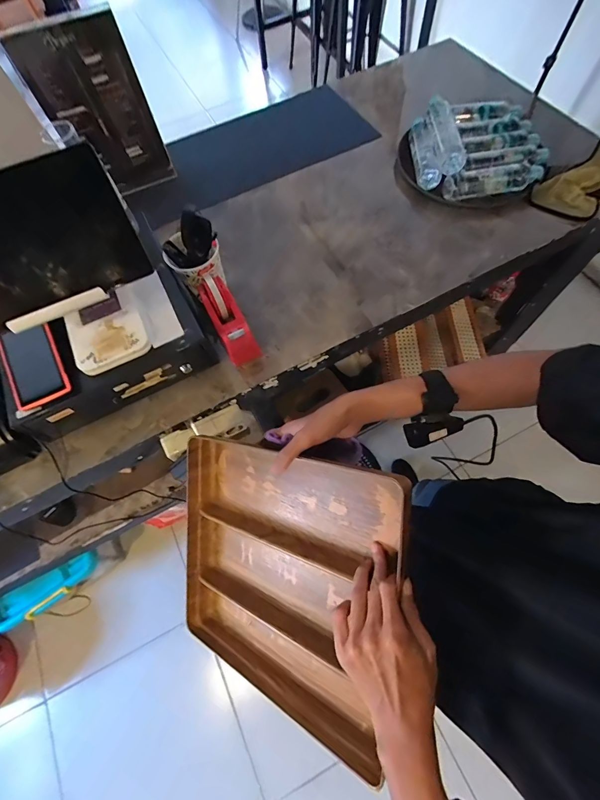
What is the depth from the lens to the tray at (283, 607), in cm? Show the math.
Edges: (369, 469), (369, 785)
Actual size across the line of sight ≈ 43.2 cm
Size in pixels = 785 − 469 = 316 px
Focal length ≈ 340 px
Depth = focal length × actual size ÷ size in pixels = 340 × 43.2 ÷ 316 = 46.5 cm
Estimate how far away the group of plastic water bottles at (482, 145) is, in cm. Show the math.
Edges: (398, 152), (548, 152)
Actual size across the line of sight ≈ 36.2 cm
Size in pixels = 548 − 398 = 150 px
Depth = focal length × actual size ÷ size in pixels = 340 × 36.2 ÷ 150 = 82.1 cm
